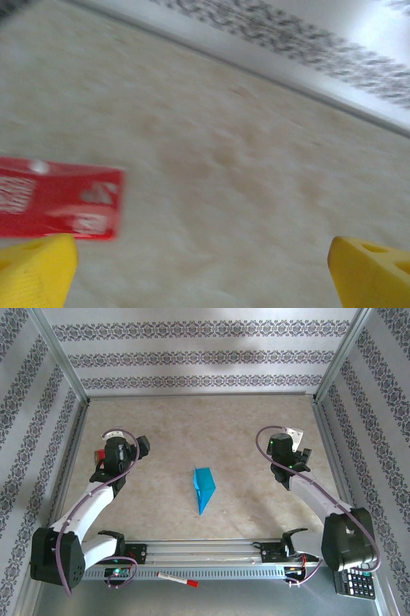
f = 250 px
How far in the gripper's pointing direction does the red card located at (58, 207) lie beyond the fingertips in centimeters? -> 12.4
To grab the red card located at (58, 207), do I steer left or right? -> left
